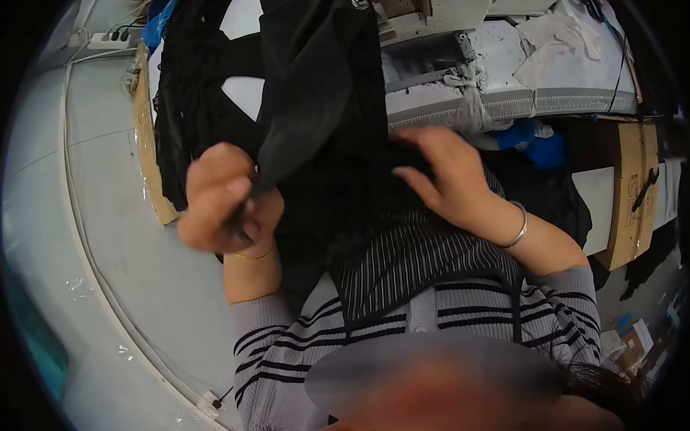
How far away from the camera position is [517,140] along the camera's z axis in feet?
2.173

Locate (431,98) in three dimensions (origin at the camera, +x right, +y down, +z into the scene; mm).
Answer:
(105, -144, 236)

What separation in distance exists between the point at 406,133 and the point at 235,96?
0.970 feet

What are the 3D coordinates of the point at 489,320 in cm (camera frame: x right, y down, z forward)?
(12.5, 9.2, 15.2)

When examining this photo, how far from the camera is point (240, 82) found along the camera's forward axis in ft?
1.019

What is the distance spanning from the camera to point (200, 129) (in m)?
0.342

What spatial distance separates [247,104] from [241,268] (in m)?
0.257

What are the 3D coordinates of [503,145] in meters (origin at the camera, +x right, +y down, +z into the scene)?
(0.618, -0.274, 0.693)

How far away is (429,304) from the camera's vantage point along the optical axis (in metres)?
0.184

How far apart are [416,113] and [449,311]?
0.228 metres

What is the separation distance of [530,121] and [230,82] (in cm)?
100.3

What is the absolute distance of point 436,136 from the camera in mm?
213

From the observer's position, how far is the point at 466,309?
17.2 centimetres

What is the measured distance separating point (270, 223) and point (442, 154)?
0.172 m

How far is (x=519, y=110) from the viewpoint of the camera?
0.688ft

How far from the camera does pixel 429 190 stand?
240 mm

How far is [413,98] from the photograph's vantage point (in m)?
0.243
